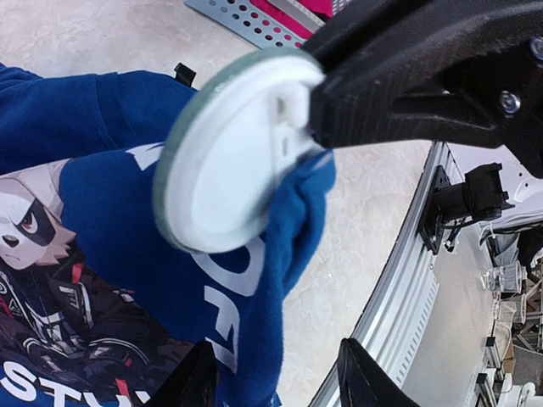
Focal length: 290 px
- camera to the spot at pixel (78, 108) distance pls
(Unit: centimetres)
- 16.0 cm
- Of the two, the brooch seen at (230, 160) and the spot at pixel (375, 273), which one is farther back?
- The spot at pixel (375, 273)
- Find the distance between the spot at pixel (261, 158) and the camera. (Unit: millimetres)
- 47 mm
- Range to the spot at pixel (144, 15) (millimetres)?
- 234 mm
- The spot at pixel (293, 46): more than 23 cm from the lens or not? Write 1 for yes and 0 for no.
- 1
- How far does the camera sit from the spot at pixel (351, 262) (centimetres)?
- 32.3 cm
